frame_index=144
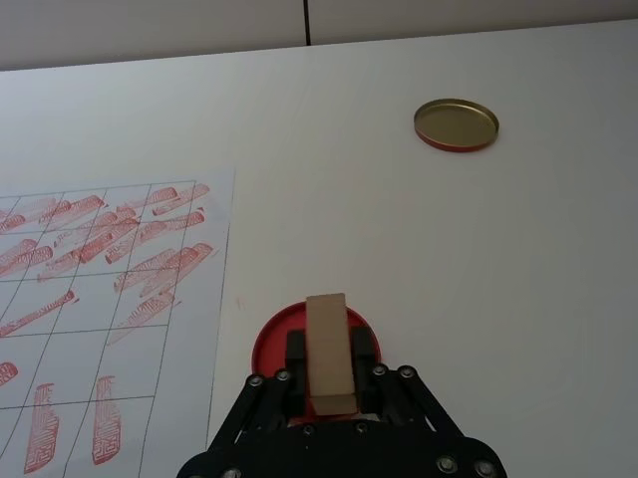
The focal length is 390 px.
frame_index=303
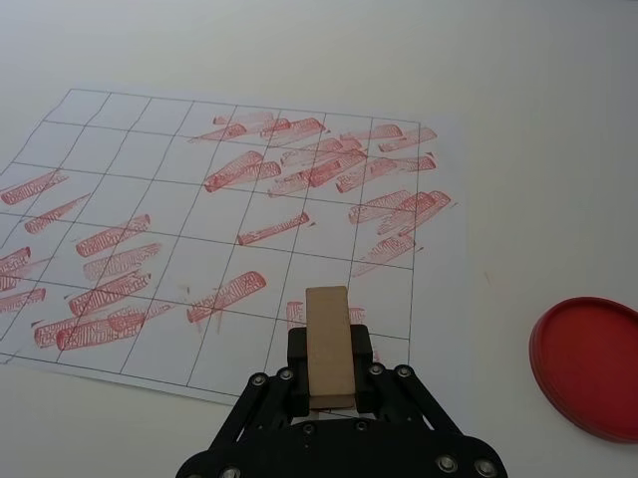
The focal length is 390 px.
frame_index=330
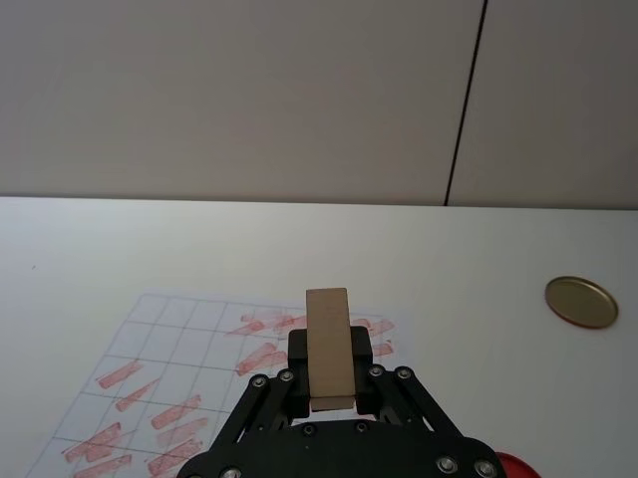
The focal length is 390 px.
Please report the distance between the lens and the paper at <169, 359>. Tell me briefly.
Around 37.2 centimeters.
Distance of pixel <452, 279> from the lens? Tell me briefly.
Maybe 43.2 centimeters.
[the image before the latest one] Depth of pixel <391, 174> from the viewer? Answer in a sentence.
Pixel <391, 174> sits about 24.9 centimeters away.
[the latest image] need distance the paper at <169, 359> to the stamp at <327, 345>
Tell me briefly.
26.7 centimeters
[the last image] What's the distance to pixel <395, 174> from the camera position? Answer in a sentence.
The camera is 50.6 centimeters from pixel <395, 174>.
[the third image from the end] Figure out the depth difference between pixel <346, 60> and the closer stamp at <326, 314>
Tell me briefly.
21.9 centimeters more distance.
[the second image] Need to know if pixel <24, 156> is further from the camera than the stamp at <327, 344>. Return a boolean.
True
